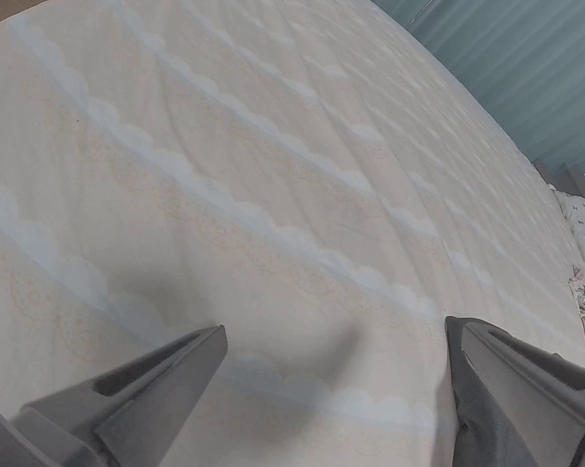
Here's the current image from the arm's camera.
point column 233, row 432 range from camera - 9.8 centimetres
point column 174, row 190 distance from lens - 13.4 centimetres
depth to point column 293, row 51 - 24.9 centimetres
distance camera to point column 499, row 136 - 73.7 centimetres
